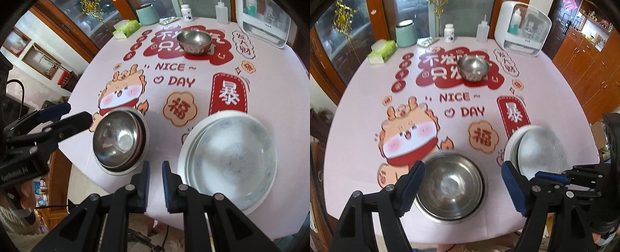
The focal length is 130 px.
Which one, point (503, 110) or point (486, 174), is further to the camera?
point (503, 110)

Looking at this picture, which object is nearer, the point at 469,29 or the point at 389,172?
the point at 389,172

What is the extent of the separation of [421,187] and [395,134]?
0.586ft

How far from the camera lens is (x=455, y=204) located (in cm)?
20.0

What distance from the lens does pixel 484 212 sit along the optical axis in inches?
9.53

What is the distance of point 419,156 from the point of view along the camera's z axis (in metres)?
0.29

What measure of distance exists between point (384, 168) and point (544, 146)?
0.44m

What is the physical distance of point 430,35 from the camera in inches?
24.01

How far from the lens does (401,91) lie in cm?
37.9

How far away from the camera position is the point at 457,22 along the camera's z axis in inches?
21.80

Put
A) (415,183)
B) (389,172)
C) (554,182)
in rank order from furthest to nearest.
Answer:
(389,172)
(554,182)
(415,183)

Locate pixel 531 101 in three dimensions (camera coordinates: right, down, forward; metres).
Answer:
(0.244, -0.092, 0.413)

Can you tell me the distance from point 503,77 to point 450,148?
339 mm

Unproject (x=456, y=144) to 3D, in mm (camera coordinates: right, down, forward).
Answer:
(-22, 45, 315)

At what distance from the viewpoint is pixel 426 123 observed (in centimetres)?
33.3

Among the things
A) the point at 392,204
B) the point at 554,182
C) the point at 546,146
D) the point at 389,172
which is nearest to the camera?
the point at 392,204

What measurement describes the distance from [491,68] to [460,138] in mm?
331

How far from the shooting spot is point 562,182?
12.3 cm

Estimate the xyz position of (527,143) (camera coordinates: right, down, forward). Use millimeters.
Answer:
(167, 46, 307)

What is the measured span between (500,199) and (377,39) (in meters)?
0.95

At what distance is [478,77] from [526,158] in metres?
0.28

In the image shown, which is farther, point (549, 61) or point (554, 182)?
point (549, 61)

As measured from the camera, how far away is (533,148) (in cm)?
31.0
